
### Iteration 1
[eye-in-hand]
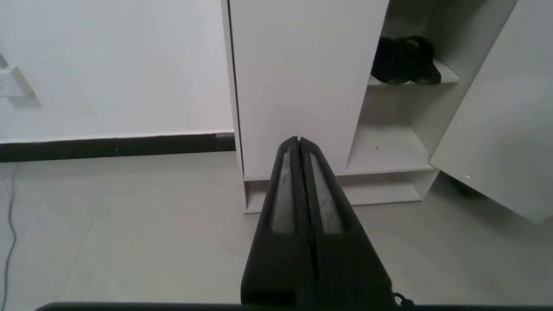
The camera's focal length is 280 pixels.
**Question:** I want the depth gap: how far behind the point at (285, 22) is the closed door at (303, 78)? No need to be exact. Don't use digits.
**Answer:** sixty-eight millimetres

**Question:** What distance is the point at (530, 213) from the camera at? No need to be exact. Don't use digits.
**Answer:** five hundred seventy-one millimetres


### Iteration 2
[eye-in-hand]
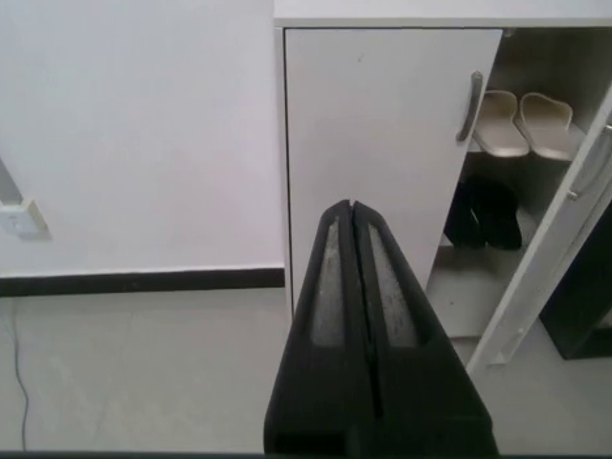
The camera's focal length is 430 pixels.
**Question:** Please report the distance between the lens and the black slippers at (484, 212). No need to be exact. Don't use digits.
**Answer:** eight hundred twenty millimetres

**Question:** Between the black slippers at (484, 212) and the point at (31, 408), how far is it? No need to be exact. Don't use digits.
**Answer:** one thousand thirteen millimetres

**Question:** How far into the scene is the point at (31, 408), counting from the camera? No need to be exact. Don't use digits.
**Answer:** nine hundred nine millimetres

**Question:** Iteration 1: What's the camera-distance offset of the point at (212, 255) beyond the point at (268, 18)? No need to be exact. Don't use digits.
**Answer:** two hundred sixty-four millimetres

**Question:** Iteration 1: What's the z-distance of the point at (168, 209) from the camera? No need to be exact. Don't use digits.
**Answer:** seven hundred sixty-one millimetres

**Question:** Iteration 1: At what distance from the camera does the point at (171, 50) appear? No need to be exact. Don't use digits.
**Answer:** six hundred ninety-seven millimetres

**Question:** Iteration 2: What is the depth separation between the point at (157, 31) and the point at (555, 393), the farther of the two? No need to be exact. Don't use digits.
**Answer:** two hundred forty-eight millimetres

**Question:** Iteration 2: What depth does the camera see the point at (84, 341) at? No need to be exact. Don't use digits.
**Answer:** one thousand thirteen millimetres

